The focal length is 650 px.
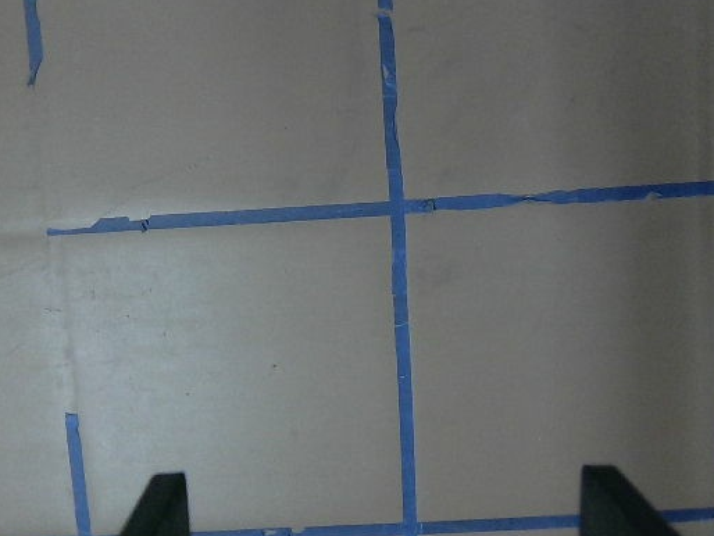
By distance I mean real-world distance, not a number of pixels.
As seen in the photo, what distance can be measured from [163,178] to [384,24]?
186mm

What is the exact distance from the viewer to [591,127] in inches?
17.69

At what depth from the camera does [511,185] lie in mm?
454

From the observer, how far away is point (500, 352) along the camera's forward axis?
471 millimetres

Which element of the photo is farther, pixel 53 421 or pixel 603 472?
pixel 53 421

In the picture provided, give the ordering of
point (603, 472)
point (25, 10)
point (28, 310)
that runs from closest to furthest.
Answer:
point (603, 472), point (25, 10), point (28, 310)

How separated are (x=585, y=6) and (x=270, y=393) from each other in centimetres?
34.8

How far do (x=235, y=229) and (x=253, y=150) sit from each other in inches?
2.25

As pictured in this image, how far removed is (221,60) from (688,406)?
1.358 ft

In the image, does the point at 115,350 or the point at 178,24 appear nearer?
the point at 178,24

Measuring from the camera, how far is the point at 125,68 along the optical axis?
0.437 metres

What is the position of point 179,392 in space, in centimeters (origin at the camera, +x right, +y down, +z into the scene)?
(-13.0, 9.1, 47.1)

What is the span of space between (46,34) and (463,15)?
0.286m

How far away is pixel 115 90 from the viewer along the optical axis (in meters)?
0.440

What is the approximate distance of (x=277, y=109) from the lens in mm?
444

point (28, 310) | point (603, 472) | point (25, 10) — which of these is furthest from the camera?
point (28, 310)

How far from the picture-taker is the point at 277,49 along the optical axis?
438mm

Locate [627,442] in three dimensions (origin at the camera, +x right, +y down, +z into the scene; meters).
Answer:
(0.197, 0.127, 0.482)

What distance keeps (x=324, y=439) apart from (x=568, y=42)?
1.077ft

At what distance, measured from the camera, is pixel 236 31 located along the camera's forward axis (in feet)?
1.428

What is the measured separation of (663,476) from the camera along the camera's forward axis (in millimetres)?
486

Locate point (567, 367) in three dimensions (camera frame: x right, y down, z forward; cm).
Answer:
(15.1, 7.1, 47.3)

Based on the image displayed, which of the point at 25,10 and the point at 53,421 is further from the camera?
the point at 53,421
